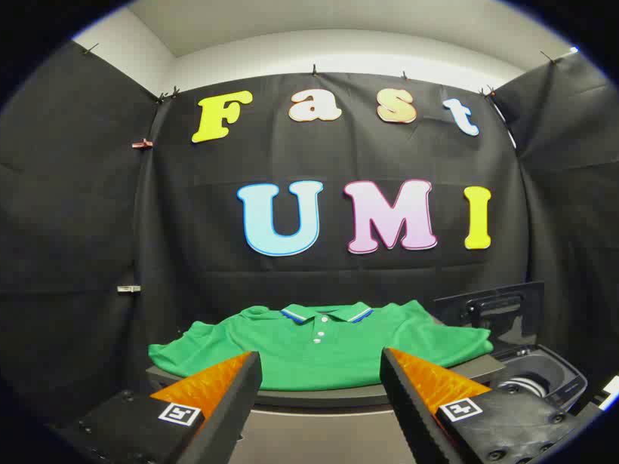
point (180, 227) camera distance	91.5 cm.
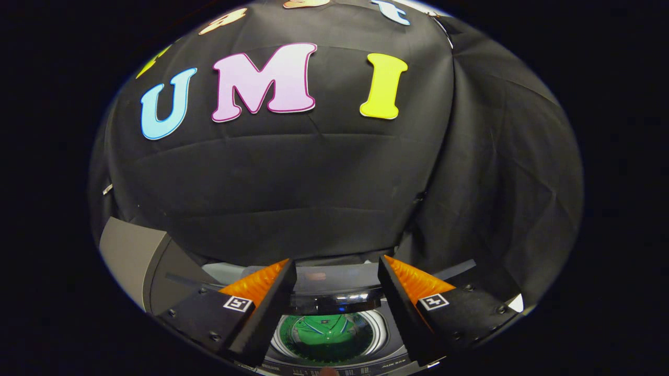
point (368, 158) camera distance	61.2 cm.
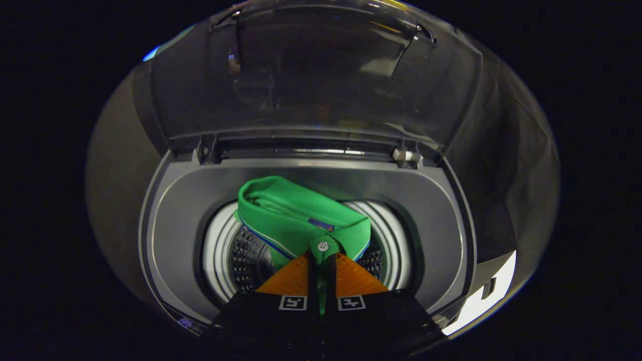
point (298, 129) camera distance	16.3 cm.
